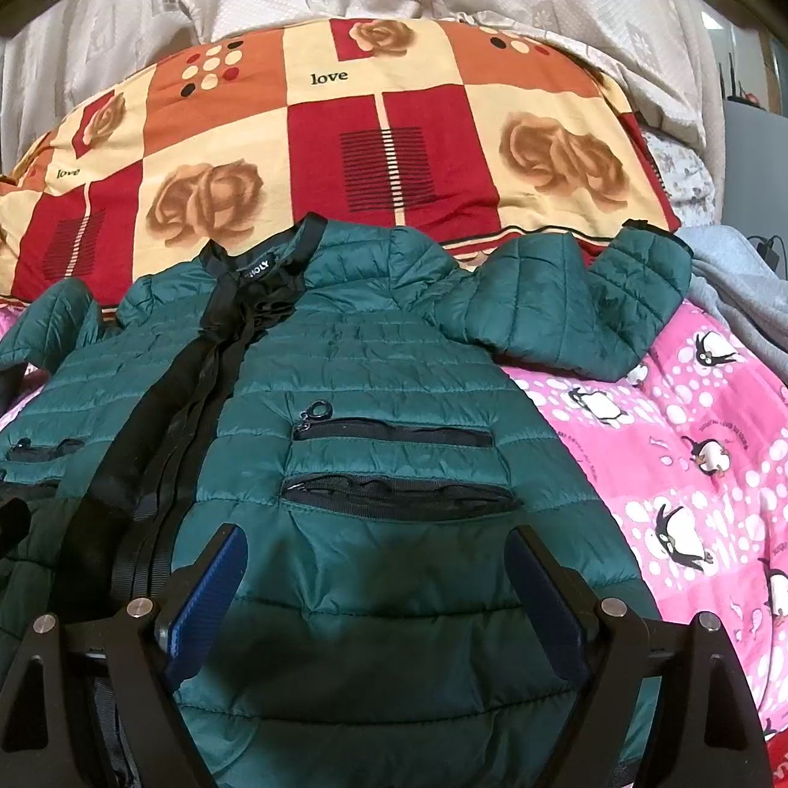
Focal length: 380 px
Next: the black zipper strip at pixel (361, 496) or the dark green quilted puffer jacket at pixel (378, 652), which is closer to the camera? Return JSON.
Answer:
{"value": "dark green quilted puffer jacket"}
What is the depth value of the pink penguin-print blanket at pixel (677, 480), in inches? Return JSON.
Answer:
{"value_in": 7.8}
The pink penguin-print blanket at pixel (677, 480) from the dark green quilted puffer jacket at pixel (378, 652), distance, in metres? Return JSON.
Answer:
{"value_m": 0.234}
